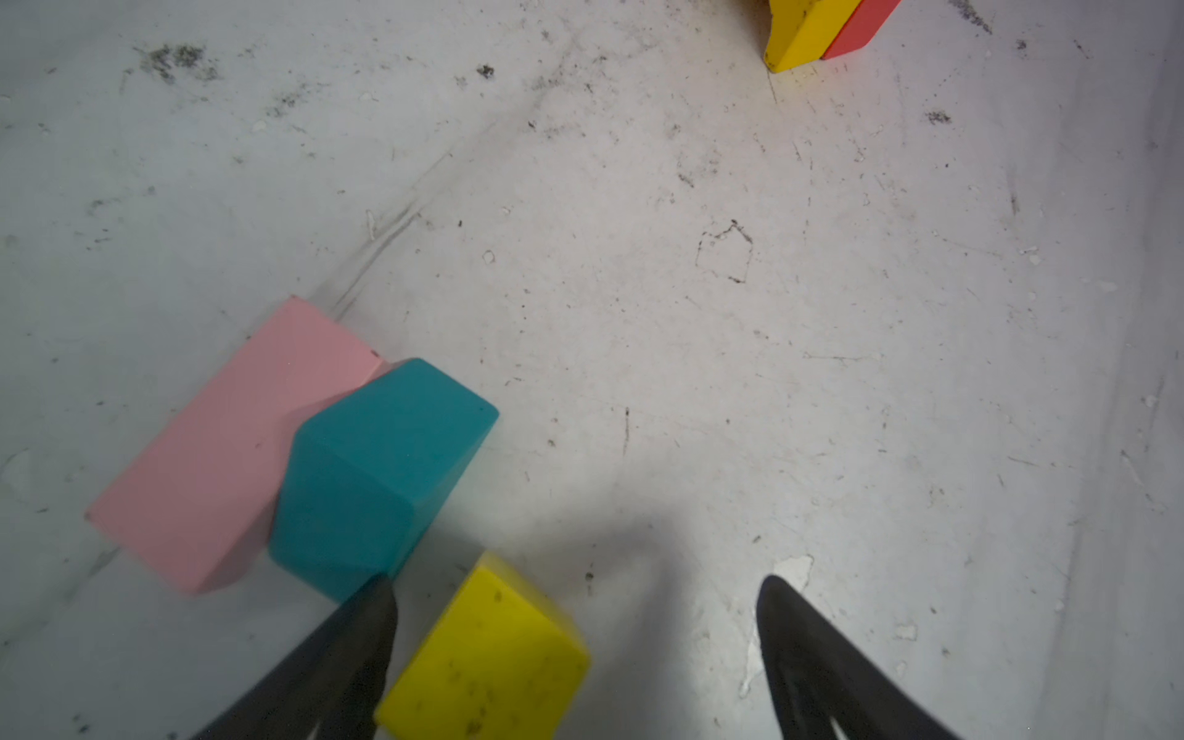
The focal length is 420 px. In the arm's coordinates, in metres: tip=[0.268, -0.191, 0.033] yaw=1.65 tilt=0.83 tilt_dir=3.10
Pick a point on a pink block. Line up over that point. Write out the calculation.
Pink block: at (187, 507)
Going straight down, the gripper lands at: (568, 595)
Offset right in the image ≈ -0.085 m
Offset up in the image ≈ 0.020 m
Image right, in the arm's axes = (cos(yaw), sin(yaw)) = (cos(1.65), sin(1.65)) = (-0.079, 0.997)
Image up, in the arm's axes = (-sin(yaw), cos(yaw)) = (-0.997, -0.079)
Move = offset right × image right + offset up × image up = -0.085 × (-0.079, 0.997) + 0.020 × (-0.997, -0.079) = (-0.013, -0.086) m
Target = tip + move = (0.268, -0.191) + (-0.013, -0.086) = (0.255, -0.277) m
Length of the move = √((-0.013)² + (-0.086)²) = 0.087 m
Lined up before the move (within 0.02 m)? 0.087 ≥ 0.02, so no
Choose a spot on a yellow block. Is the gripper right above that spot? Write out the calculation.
Yellow block: at (491, 679)
Going straight down, the gripper lands at: (568, 595)
Offset right in the image ≈ -0.018 m
Offset up in the image ≈ -0.010 m
Image right, in the arm's axes = (cos(yaw), sin(yaw)) = (cos(1.65), sin(1.65)) = (-0.079, 0.997)
Image up, in the arm's axes = (-sin(yaw), cos(yaw)) = (-0.997, -0.079)
Move = offset right × image right + offset up × image up = -0.018 × (-0.079, 0.997) + (-0.010) × (-0.997, -0.079) = (0.011, -0.017) m
Target = tip + move = (0.268, -0.191) + (0.011, -0.017) = (0.279, -0.208) m
Length of the move = √(0.011² + (-0.017)²) = 0.02025 m
Lined up (within 0.02 m)? 0.02025 ≥ 0.02, so no
